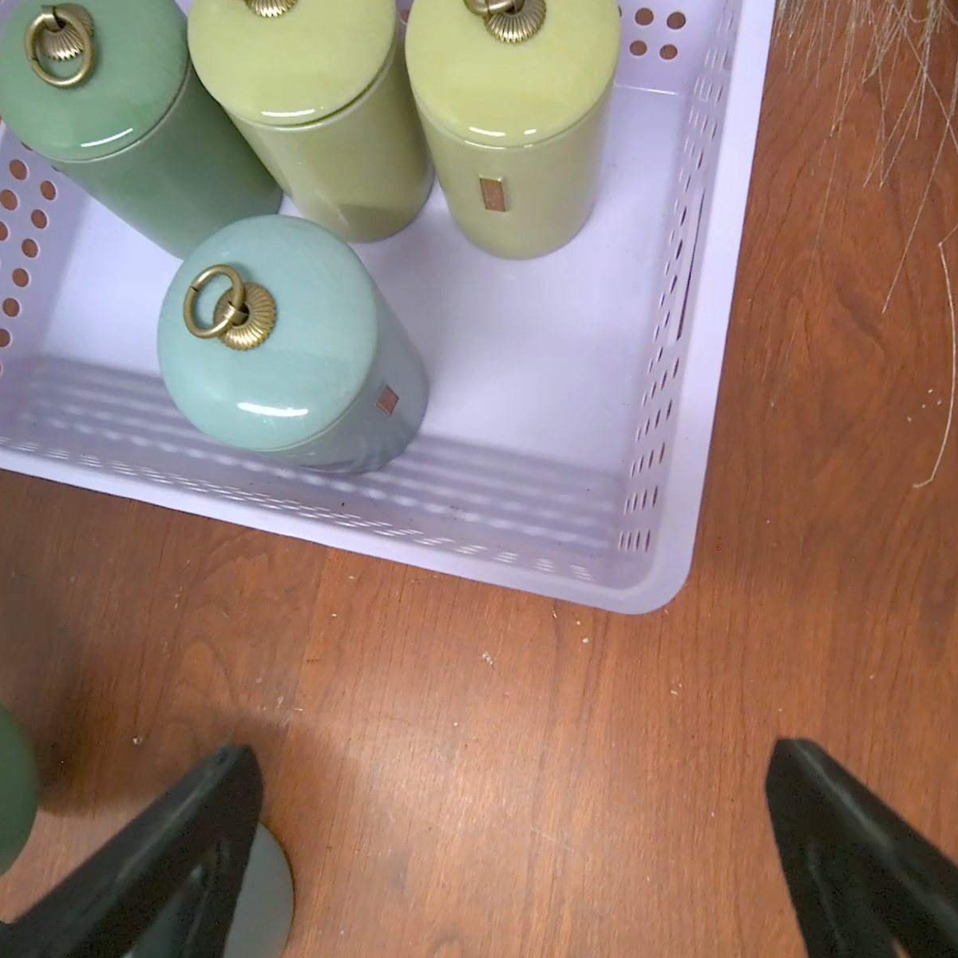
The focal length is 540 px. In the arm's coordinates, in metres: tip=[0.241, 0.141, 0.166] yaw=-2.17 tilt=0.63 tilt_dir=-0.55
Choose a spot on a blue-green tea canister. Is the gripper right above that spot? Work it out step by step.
Blue-green tea canister: pixel (289, 361)
Where the gripper would land: (536, 648)
Offset right in the image ≈ -0.080 m
Offset up in the image ≈ 0.096 m
Image right, in the arm's axes = (cos(yaw), sin(yaw)) = (cos(-2.17), sin(-2.17)) = (-0.564, -0.826)
Image up, in the arm's axes = (-sin(yaw), cos(yaw)) = (0.826, -0.564)
Move = offset right × image right + offset up × image up = -0.080 × (-0.564, -0.826) + 0.096 × (0.826, -0.564) = (0.124, 0.012) m
Target = tip + move = (0.241, 0.141) + (0.124, 0.012) = (0.365, 0.153) m
Distance to move = √(0.124² + 0.012²) = 0.125 m
Lined up (within 0.02 m)? 0.125 ≥ 0.02, so no
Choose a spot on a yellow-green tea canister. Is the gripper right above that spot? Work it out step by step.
Yellow-green tea canister: pixel (512, 65)
Where the gripper would land: (536, 648)
Offset right in the image ≈ -0.008 m
Offset up in the image ≈ 0.194 m
Image right, in the arm's axes = (cos(yaw), sin(yaw)) = (cos(-2.17), sin(-2.17)) = (-0.564, -0.826)
Image up, in the arm's axes = (-sin(yaw), cos(yaw)) = (0.826, -0.564)
Move = offset right × image right + offset up × image up = -0.008 × (-0.564, -0.826) + 0.194 × (0.826, -0.564) = (0.165, -0.103) m
Target = tip + move = (0.241, 0.141) + (0.165, -0.103) = (0.406, 0.038) m
Distance to move = √(0.165² + (-0.103)²) = 0.195 m
Lined up (within 0.02 m)? 0.195 ≥ 0.02, so no
